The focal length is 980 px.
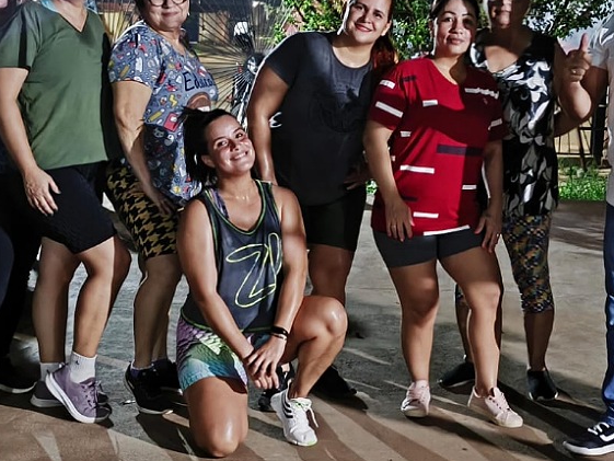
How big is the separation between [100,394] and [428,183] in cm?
144

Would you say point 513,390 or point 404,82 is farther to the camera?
point 513,390

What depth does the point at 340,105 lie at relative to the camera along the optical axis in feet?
11.7

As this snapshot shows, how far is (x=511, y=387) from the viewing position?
4073 millimetres

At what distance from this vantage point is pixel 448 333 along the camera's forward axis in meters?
4.98

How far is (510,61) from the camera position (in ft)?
11.8

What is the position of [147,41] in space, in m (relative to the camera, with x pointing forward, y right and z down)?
(3.49, -0.56, -0.67)

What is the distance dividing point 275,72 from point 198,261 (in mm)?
804

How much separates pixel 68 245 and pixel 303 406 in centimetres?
100

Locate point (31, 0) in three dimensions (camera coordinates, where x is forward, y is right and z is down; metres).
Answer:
(3.46, -0.96, -0.80)

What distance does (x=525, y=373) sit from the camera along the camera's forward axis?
14.0 feet

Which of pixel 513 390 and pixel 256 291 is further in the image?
pixel 513 390

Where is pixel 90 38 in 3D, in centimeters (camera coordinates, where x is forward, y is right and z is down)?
(349, -76, -68)

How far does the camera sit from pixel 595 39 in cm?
328

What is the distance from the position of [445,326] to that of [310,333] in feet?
6.17

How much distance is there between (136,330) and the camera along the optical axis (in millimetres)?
3745

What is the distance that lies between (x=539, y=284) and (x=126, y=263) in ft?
5.13

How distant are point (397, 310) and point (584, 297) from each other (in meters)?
1.19

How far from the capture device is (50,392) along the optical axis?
3650 mm

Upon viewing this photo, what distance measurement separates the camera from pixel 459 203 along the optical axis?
11.4 feet
